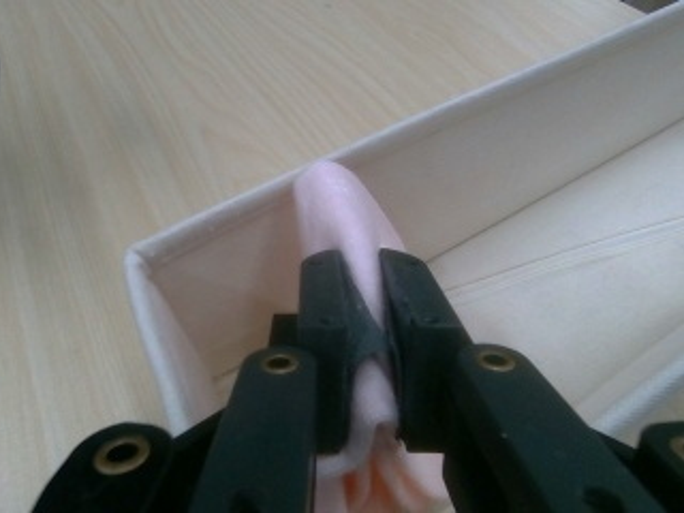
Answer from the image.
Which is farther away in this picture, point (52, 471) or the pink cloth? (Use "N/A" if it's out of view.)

Point (52, 471)

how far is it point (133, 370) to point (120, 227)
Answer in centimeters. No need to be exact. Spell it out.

Nine centimetres

